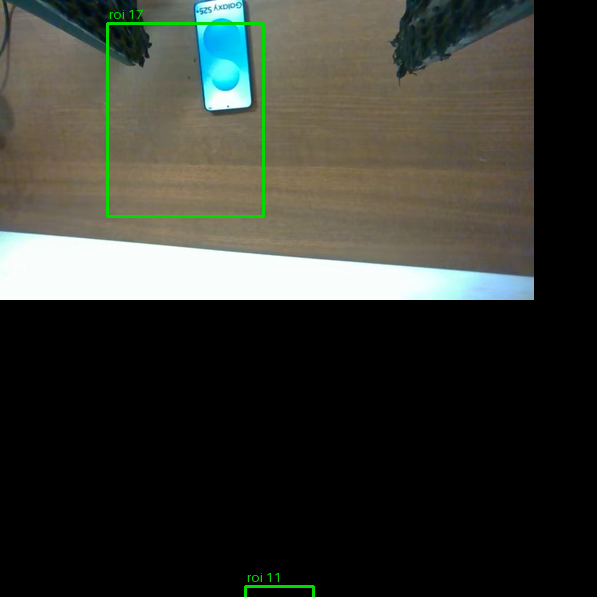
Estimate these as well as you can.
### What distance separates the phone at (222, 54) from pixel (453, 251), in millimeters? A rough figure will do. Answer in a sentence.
The straight-line distance between the phone at (222, 54) and pixel (453, 251) is 440 millimetres.

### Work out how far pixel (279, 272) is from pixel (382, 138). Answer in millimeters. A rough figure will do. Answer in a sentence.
A string stretched from pixel (279, 272) to pixel (382, 138) would measure 247 millimetres.

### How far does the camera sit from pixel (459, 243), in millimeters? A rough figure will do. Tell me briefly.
Along the camera's viewing axis, pixel (459, 243) is 385 millimetres out.

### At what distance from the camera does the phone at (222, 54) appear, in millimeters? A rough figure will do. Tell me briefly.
The phone at (222, 54) sits 396 millimetres from the camera.

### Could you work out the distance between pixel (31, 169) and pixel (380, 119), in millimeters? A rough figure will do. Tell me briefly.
The Euclidean distance from pixel (31, 169) to pixel (380, 119) measures 625 millimetres.

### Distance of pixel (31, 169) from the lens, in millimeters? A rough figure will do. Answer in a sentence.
Seen from the camera, pixel (31, 169) lies at a depth of 511 millimetres.

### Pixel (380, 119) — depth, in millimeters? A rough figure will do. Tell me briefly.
Pixel (380, 119) has a depth from the camera of 379 millimetres.

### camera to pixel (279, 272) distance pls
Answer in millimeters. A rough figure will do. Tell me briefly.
The picture puts pixel (279, 272) at a depth of 404 millimetres.

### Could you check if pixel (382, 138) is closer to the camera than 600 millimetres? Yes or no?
Yes.

